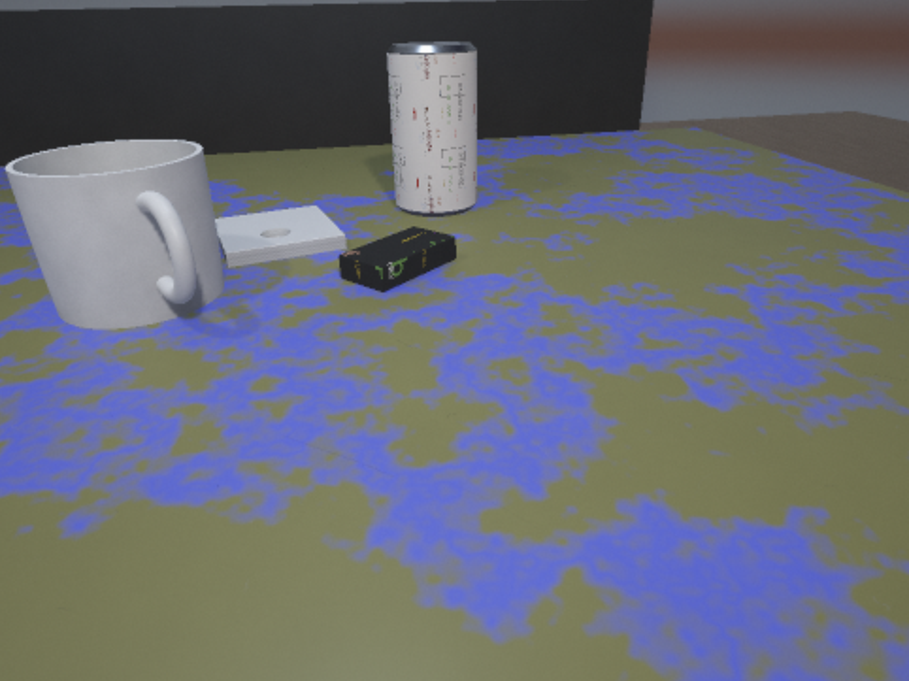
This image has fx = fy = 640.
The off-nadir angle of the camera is 62 deg.
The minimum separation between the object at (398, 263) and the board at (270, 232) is 3.8cm.
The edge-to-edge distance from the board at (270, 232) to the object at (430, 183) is 6.2cm.
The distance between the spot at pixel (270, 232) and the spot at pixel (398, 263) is 12.6cm.
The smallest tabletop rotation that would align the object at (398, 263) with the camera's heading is 39 deg.
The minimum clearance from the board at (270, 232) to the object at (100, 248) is 1.0cm.
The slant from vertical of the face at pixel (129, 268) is 2 deg.
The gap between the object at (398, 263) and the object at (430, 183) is 6.9cm.
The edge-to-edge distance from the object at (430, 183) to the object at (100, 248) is 16.0cm.
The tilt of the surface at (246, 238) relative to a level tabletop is 0 deg.
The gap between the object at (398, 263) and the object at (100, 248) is 6.8cm.
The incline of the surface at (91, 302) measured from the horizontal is 88 deg.
